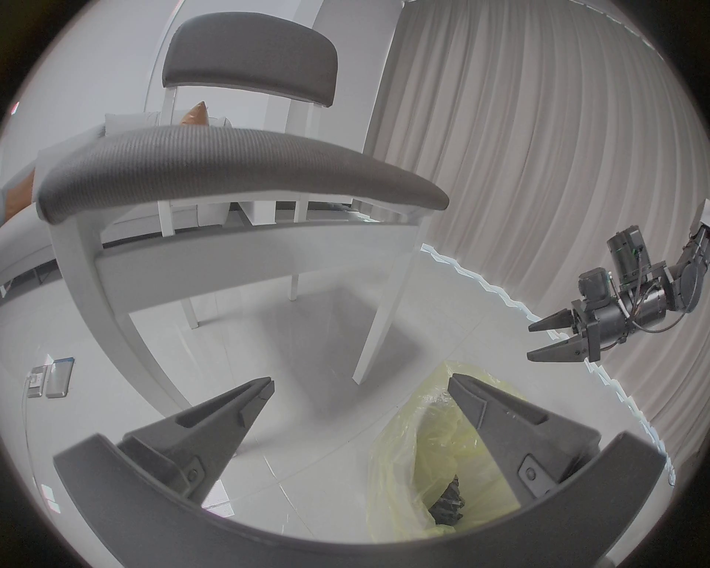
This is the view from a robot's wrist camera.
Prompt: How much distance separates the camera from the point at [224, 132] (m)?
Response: About 0.065 metres.

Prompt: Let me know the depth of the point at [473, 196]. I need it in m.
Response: Roughly 1.181 metres.

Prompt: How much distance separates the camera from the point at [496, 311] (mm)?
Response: Depth: 935 millimetres.

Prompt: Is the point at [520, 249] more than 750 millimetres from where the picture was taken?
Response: yes

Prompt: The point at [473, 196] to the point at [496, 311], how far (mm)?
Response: I'd say 831 millimetres.

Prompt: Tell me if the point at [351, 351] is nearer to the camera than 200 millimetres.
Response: no

